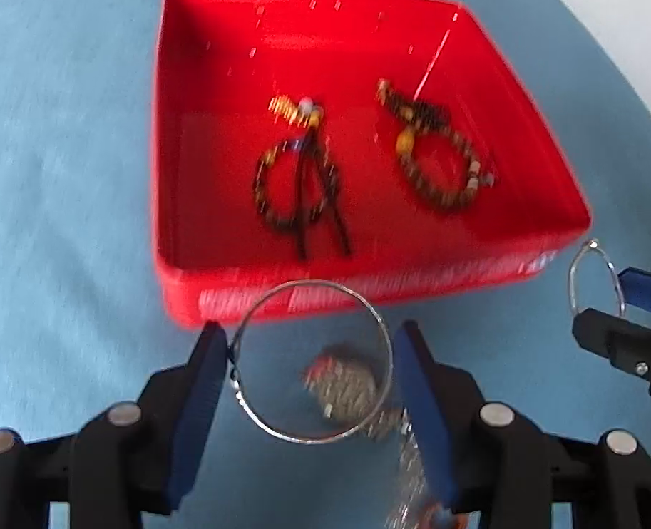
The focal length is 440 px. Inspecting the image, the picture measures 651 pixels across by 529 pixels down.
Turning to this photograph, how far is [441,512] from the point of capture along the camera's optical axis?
20.6cm

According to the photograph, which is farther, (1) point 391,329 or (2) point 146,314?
(1) point 391,329

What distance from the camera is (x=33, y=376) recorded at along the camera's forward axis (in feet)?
0.621

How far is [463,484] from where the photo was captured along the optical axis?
64 millimetres

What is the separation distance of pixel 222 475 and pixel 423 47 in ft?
1.197

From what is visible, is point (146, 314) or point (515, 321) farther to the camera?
point (515, 321)

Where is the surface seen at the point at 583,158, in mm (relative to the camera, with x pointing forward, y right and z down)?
(366, 253, -98)

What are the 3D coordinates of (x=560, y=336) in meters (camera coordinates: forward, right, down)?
(0.271, 0.162, 0.053)

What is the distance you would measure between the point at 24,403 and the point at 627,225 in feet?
1.578

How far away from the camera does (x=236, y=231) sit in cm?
25.2

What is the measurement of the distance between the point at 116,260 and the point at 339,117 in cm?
18.6

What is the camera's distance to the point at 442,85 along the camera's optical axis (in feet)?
1.165

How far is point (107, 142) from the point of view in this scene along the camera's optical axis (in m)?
0.260

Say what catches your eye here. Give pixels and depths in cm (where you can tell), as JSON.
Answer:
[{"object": "red tin", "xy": [160, 115], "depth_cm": 20.4}, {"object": "thin silver bangle", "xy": [310, 284]}, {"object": "orange ring", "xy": [442, 525]}, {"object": "chain", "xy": [406, 479]}]

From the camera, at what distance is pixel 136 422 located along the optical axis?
73 millimetres

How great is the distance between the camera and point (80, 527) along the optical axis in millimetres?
47

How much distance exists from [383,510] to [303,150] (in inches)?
8.78
